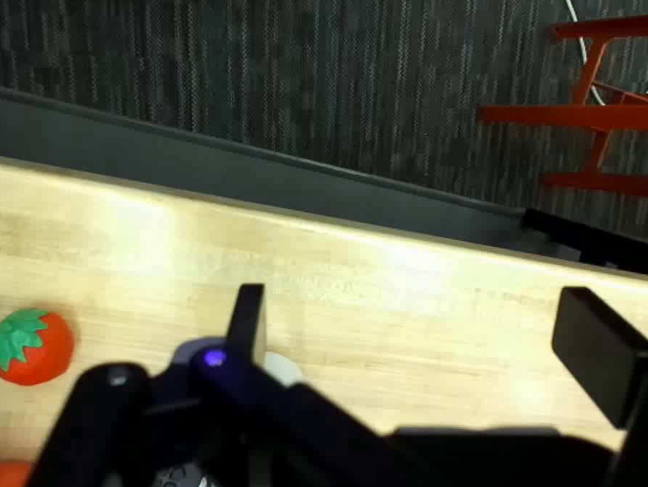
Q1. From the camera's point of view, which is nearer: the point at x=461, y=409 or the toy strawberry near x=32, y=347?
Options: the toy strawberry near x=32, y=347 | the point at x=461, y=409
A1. the toy strawberry near x=32, y=347

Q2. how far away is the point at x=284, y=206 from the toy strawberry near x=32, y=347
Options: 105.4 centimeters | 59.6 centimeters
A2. 105.4 centimeters

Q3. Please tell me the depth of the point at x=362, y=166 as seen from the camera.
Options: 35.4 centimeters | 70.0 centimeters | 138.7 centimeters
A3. 138.7 centimeters

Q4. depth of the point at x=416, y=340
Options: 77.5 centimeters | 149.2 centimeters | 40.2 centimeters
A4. 40.2 centimeters

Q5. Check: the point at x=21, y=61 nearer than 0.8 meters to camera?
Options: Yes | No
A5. No

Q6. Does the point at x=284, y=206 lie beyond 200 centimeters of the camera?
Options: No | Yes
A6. No

